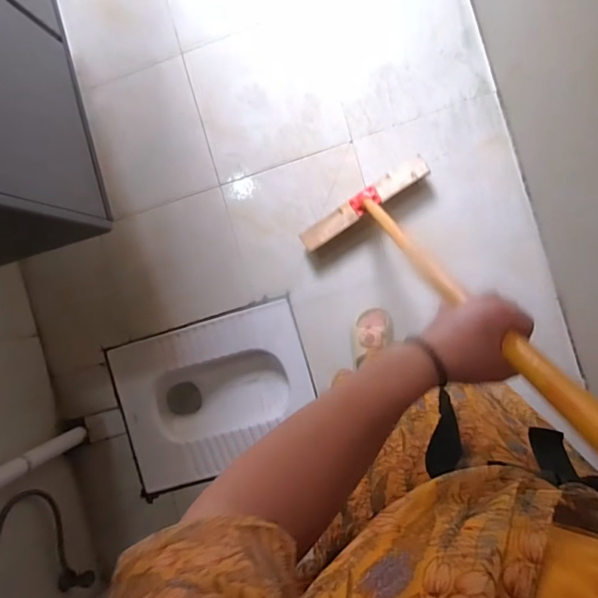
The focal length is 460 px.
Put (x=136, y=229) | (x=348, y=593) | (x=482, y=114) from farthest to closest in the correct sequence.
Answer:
(x=136, y=229) > (x=482, y=114) > (x=348, y=593)

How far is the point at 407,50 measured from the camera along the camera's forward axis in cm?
122.2

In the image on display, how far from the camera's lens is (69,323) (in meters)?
1.40

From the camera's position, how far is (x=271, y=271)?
1334 millimetres

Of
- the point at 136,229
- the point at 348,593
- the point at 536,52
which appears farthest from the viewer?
the point at 136,229

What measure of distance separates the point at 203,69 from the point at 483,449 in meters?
1.29

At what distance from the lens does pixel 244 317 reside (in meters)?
1.36

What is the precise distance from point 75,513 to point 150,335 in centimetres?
53.3

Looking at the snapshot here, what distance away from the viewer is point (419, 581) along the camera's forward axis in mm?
211

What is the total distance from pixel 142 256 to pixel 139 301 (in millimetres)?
135

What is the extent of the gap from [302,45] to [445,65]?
39.9 cm

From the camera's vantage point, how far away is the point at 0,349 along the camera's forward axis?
53.75 inches

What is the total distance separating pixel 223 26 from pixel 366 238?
2.427ft

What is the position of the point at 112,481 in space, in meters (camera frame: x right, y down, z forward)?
(-0.543, 0.533, 1.399)

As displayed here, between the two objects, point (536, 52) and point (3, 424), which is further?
point (3, 424)

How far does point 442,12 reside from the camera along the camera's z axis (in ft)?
3.91

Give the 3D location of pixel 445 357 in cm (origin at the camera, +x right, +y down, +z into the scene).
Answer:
(12.3, 4.8, 38.3)

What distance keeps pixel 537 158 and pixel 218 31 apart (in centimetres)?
94.8

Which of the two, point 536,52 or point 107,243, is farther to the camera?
point 107,243

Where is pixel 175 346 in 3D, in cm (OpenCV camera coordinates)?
(-36.2, 13.8, 138.8)

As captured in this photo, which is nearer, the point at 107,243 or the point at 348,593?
the point at 348,593

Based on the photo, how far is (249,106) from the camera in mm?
1311

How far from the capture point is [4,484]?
44.36 inches
